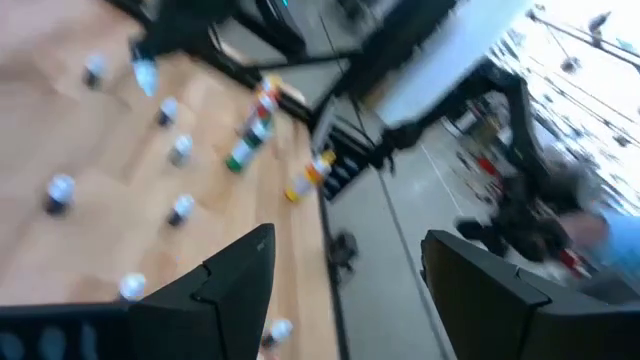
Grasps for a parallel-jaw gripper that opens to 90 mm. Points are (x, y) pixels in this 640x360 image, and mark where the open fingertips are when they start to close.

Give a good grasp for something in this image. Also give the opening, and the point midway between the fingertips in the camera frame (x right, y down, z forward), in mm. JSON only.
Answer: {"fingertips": [[242, 127], [266, 149]], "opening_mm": 52, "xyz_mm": [-107, -71, 508]}

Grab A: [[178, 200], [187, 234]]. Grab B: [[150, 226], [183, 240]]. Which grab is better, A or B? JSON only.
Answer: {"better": "A", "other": "misses"}

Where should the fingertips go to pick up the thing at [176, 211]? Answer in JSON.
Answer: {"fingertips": [[162, 209], [192, 223]]}

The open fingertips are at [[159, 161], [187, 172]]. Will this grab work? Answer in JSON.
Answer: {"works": false, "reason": "misses"}

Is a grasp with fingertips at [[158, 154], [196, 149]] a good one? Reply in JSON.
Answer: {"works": true}

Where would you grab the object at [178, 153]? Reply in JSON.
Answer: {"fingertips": [[166, 147], [192, 159]]}

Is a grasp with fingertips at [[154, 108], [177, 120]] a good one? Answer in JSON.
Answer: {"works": true}

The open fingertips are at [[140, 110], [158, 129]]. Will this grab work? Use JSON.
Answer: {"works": false, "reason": "misses"}

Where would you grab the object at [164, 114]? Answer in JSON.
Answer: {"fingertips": [[153, 107], [178, 121]]}

